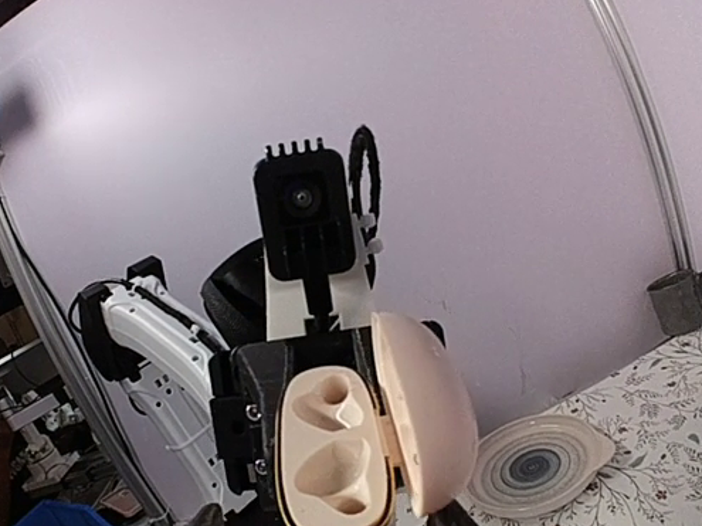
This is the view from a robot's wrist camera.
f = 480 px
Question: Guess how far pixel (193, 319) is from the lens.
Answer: 41.5 centimeters

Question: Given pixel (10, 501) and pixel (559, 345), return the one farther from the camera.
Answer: pixel (10, 501)

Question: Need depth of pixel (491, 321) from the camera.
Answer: 72.7 centimeters

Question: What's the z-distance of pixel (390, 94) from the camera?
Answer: 66.2 centimeters

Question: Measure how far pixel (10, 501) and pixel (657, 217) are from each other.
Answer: 177.1 centimeters

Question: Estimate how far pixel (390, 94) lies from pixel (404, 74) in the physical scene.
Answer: 3.7 centimeters

